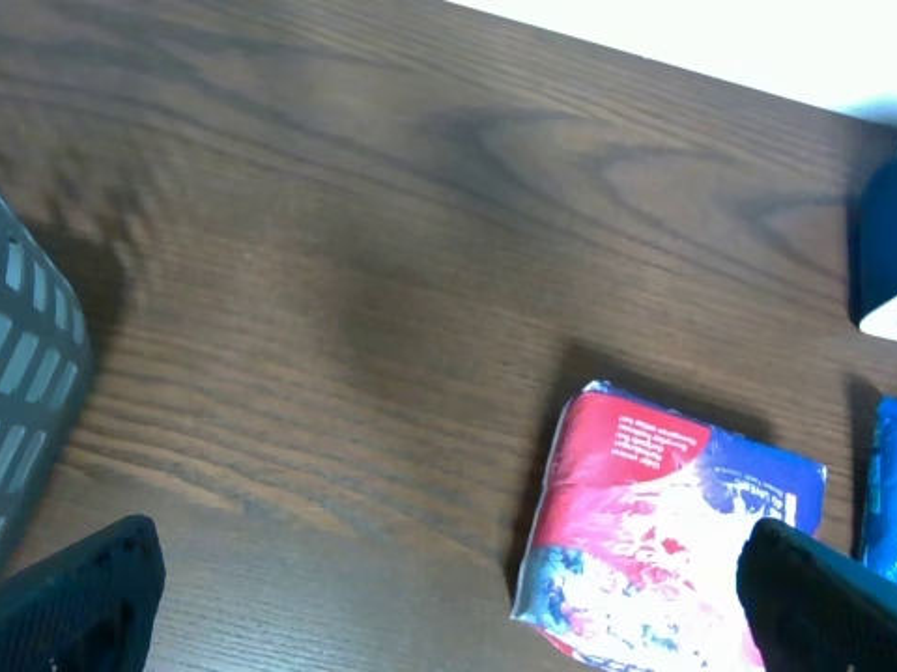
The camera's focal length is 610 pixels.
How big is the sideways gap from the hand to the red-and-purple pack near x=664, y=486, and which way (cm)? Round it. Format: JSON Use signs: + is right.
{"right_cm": 10}
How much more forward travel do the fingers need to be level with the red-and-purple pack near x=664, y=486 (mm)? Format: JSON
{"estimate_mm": 152}
